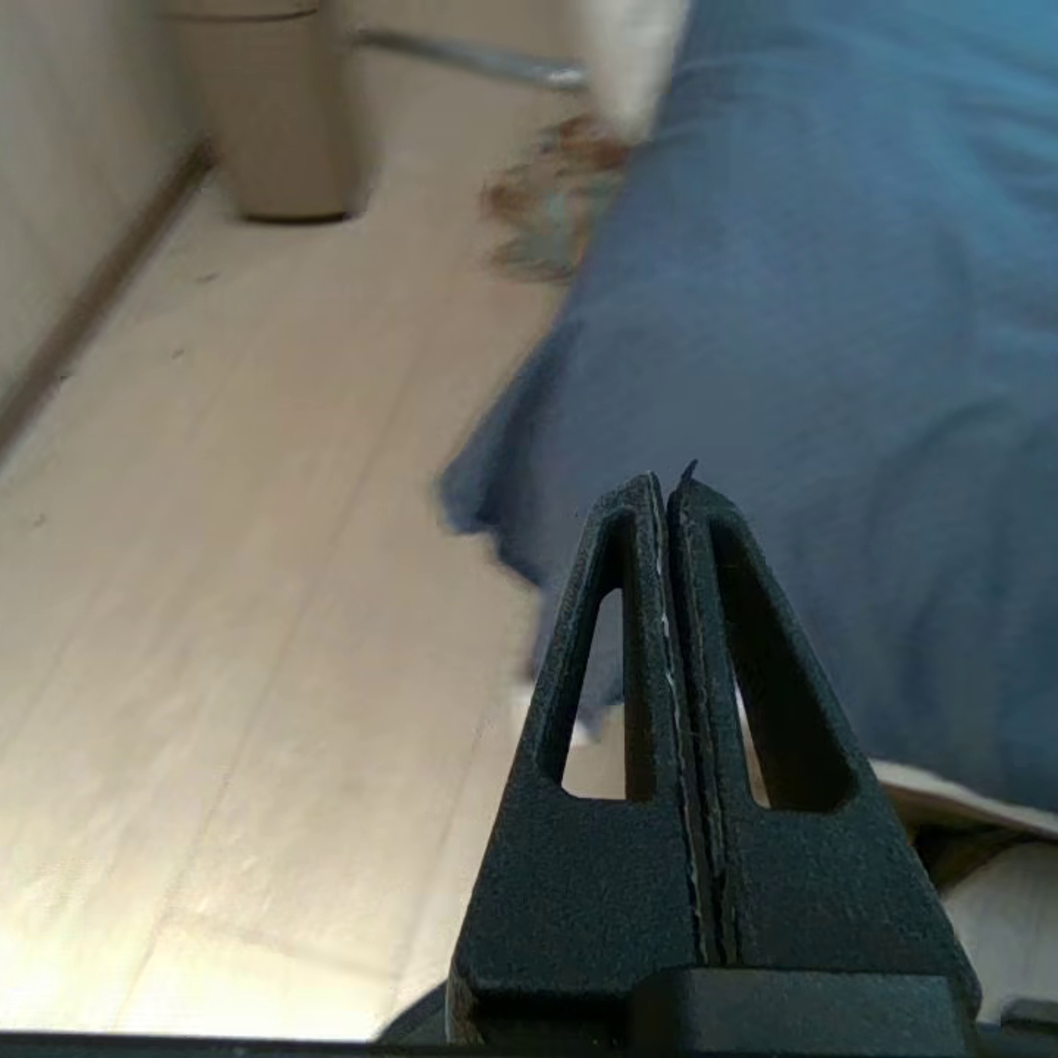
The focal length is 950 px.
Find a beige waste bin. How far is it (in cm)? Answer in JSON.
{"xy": [268, 109], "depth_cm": 91.6}
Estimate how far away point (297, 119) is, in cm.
92.8
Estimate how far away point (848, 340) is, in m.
0.335
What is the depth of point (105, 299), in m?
0.943
